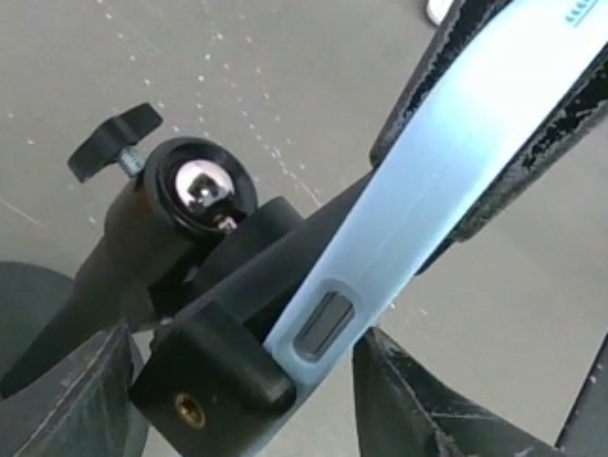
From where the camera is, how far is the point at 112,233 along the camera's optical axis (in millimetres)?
164

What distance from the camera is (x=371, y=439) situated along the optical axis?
5.03 inches

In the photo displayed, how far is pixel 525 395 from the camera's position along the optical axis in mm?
402

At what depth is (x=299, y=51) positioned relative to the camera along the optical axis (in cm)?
43.7

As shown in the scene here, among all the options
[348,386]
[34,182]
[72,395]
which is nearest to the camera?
[72,395]

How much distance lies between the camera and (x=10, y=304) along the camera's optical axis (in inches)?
11.79

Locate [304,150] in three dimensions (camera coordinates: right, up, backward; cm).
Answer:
(-0.1, 4.3, -40.8)

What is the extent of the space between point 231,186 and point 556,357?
0.32 metres

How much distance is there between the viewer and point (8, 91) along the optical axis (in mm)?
345

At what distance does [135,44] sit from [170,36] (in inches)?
0.88

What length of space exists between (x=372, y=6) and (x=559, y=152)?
15.33 inches

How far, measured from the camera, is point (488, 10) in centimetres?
10.7

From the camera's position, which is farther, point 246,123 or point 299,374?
point 246,123

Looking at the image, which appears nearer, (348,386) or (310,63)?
(348,386)

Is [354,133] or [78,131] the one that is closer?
[78,131]

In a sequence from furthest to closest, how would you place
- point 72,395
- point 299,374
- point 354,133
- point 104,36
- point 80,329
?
point 354,133 → point 104,36 → point 80,329 → point 299,374 → point 72,395

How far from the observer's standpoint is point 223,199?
15.8cm

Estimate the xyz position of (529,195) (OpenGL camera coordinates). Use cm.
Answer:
(13.7, 2.0, -46.8)

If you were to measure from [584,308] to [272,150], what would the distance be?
20.8cm

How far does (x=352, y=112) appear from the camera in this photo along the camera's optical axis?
1.428 ft

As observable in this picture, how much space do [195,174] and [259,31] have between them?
29.1cm

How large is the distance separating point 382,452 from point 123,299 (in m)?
0.08

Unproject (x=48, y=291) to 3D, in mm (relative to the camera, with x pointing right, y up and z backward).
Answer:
(-110, -27, -307)
